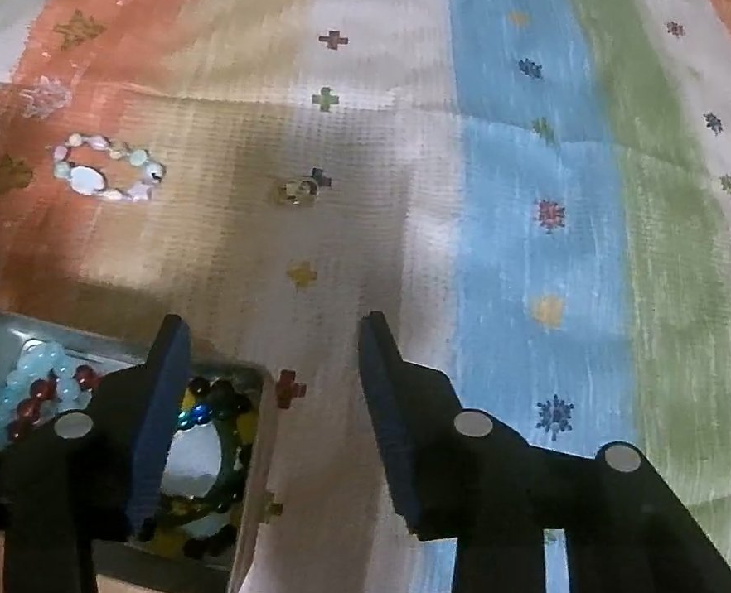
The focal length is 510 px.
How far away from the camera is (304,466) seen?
0.752 ft

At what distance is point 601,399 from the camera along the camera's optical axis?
255mm

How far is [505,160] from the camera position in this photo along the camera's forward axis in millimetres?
291

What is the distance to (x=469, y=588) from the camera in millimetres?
56

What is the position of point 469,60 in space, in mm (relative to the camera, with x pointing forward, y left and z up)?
(319, -76, 157)

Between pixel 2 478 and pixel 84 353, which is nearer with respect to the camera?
pixel 2 478

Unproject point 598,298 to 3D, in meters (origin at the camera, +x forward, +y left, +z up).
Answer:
(0.276, -0.136, -0.006)

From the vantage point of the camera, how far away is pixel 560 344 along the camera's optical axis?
0.866ft

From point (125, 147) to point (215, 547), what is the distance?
0.751 feet

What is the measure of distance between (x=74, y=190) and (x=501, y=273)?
0.247 metres

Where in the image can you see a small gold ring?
(302, 190)

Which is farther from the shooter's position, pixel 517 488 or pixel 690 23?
pixel 690 23

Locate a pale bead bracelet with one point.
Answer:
[109,169]

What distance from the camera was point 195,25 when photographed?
308 mm

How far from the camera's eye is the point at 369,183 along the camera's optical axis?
279mm

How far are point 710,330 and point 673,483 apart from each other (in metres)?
0.100

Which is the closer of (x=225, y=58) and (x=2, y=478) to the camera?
(x=2, y=478)

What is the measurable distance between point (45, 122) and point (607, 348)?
369 mm

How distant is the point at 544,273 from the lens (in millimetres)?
275
